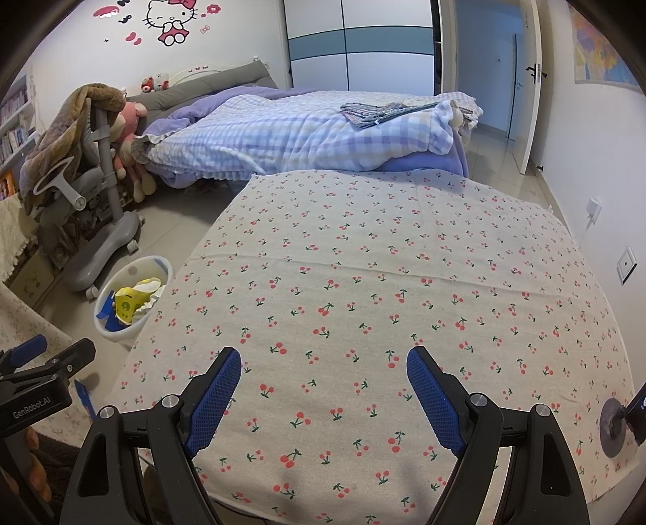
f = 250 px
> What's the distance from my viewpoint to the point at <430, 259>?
Approximately 311 millimeters.
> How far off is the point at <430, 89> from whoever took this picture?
Approximately 1574 millimeters.
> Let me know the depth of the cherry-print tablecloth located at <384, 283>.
Approximately 288 millimeters.
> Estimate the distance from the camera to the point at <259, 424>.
Approximately 187 millimeters.
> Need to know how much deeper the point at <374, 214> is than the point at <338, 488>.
Approximately 246 millimeters.
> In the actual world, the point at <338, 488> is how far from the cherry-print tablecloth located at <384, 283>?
Approximately 222 millimeters.
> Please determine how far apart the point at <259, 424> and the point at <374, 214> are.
Approximately 341 millimeters.
